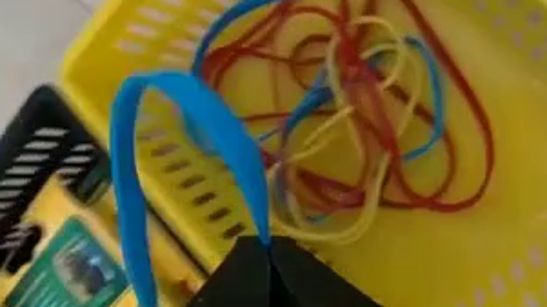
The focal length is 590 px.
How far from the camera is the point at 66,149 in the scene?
21.6 cm

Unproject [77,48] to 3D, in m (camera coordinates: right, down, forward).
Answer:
(-0.062, -0.033, 0.180)

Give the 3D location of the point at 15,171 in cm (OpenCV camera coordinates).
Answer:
(-9.6, 0.7, 21.1)

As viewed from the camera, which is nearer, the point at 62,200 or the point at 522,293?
the point at 522,293

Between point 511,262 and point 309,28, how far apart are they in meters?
0.101

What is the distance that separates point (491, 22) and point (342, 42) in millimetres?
44

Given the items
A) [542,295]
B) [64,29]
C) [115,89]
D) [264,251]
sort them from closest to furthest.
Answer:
[264,251]
[542,295]
[115,89]
[64,29]

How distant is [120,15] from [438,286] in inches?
5.39

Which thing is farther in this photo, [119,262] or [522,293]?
[119,262]

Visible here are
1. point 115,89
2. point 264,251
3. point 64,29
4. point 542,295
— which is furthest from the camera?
point 64,29

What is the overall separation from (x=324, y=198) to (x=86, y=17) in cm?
12.5

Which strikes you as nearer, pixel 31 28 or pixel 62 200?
pixel 62 200

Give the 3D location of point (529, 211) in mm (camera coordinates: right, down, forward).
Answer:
(80, 18, 194)

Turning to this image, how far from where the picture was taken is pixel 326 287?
8.3cm

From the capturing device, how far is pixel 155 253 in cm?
20.8

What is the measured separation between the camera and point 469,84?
0.646 feet

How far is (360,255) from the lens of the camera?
0.213 metres

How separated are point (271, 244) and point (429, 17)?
12.6 cm

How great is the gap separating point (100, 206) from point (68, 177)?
17 mm

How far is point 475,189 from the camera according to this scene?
200mm

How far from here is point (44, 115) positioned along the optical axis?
0.197 meters

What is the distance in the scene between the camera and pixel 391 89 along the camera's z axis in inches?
7.90

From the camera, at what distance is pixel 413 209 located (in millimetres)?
207
